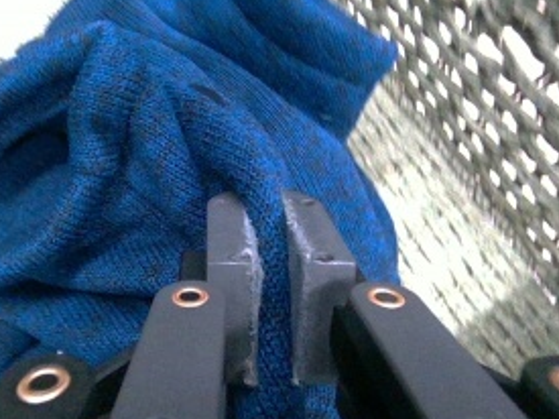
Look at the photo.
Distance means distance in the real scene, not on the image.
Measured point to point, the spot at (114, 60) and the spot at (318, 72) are 0.061 m apart.
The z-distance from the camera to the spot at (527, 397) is 0.063 m.
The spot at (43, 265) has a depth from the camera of 0.092 m.
